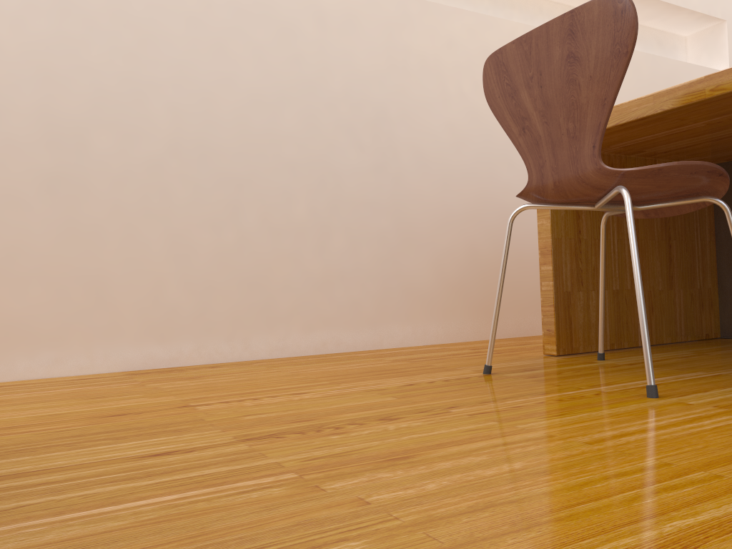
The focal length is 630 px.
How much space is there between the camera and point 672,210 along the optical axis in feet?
4.49

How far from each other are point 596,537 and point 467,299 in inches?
71.4

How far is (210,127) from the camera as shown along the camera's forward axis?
6.02ft

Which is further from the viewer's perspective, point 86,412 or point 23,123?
point 23,123

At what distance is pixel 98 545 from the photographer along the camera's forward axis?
49 cm

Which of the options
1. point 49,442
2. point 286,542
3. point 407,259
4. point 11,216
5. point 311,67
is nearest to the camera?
point 286,542

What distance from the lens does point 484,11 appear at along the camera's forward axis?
2.65 meters

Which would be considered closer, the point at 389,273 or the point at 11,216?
the point at 11,216

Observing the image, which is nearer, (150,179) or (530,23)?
(150,179)

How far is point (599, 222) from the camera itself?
69.8 inches

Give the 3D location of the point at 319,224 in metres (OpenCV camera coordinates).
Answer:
(-0.15, -0.16, 1.99)

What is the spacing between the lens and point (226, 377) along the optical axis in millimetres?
1493

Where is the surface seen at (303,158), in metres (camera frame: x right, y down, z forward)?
(-0.19, -0.36, 1.97)

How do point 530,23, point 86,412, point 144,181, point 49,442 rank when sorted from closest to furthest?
point 49,442
point 86,412
point 144,181
point 530,23

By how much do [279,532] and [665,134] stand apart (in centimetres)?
149

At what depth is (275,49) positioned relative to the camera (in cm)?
194

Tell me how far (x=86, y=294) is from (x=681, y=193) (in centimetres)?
143

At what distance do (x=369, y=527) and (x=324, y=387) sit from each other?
0.77 m

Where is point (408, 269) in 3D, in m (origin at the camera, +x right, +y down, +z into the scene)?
(0.14, -0.02, 2.15)

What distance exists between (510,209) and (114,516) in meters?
2.04

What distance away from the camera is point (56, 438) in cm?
88

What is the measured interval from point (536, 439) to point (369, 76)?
1598mm

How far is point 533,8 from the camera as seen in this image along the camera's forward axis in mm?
2790
